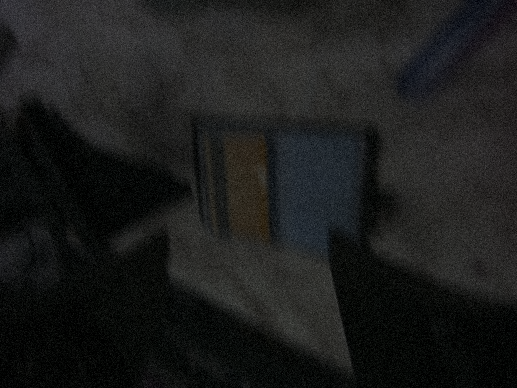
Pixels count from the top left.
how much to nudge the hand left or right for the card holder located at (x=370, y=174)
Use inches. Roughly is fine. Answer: 3 to the right
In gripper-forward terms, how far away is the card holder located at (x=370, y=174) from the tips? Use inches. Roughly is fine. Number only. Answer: 3
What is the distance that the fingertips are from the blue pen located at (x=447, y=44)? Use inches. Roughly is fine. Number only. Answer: 6
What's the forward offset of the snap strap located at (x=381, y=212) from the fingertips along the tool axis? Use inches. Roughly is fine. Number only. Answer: 2
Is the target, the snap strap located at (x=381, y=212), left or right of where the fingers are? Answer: right
